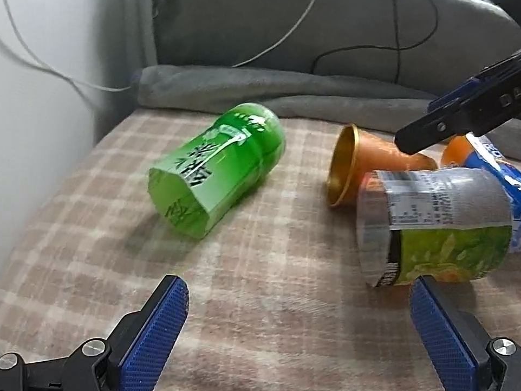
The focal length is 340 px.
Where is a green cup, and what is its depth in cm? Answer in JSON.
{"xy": [219, 168], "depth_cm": 23.0}
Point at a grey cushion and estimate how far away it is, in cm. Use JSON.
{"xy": [269, 1], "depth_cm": 36.8}
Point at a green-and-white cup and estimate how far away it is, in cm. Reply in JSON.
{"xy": [436, 231], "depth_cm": 18.6}
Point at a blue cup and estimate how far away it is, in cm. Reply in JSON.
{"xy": [517, 198], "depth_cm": 24.1}
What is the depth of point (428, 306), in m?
0.097
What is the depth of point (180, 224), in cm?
24.1
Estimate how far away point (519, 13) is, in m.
0.134
